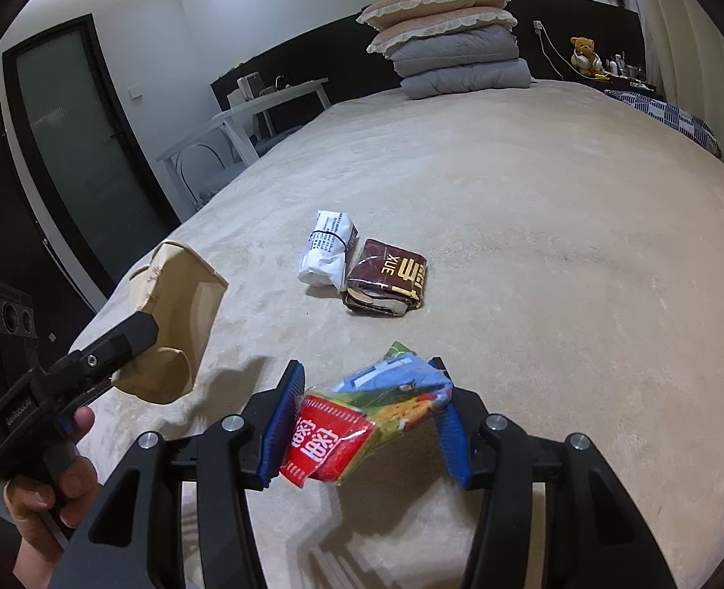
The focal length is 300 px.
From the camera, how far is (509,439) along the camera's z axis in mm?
68

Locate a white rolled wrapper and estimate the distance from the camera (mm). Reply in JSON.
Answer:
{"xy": [327, 254], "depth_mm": 249}

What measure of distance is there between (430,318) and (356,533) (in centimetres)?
14.6

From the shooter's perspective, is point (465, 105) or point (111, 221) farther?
point (111, 221)

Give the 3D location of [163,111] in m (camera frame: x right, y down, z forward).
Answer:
(-1.321, -1.217, 1.351)

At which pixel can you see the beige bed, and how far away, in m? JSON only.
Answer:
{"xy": [559, 264], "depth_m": 0.199}

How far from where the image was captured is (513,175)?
0.309m

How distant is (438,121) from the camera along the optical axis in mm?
595

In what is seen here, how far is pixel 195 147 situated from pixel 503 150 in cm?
168.7

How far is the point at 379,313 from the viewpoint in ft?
0.721

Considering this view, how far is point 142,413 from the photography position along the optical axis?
0.740 feet

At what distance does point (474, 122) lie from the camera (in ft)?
1.684

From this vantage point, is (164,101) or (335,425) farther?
(164,101)

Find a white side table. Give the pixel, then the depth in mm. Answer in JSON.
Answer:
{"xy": [239, 140], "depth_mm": 997}

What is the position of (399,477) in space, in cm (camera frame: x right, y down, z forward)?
(1.9, 9.5, 13.2)

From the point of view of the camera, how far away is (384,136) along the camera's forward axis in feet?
2.019

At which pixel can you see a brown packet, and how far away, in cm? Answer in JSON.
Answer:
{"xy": [390, 283], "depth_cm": 21.4}

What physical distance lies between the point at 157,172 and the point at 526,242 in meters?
1.988

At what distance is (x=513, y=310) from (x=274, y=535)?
21.3cm

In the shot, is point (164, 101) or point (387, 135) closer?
point (387, 135)

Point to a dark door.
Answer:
(76, 143)

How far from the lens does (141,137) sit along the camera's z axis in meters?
1.245
